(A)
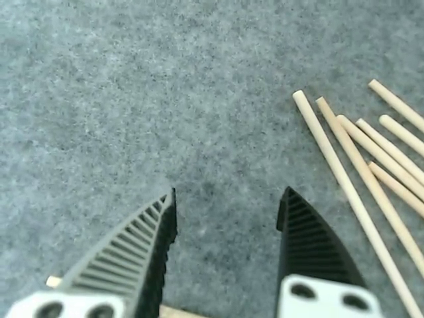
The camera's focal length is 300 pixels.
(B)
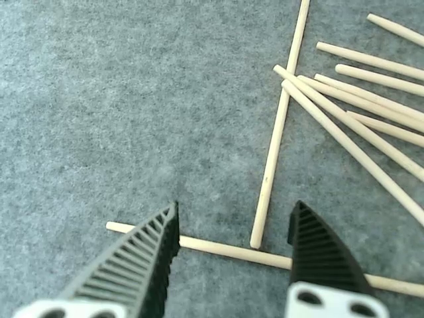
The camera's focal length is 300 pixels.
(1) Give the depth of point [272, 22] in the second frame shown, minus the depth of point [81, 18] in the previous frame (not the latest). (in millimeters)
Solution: 39
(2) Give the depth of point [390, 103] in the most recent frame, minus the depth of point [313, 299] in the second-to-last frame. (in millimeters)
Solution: 105
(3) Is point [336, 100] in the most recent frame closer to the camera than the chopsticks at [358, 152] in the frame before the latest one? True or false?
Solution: False.
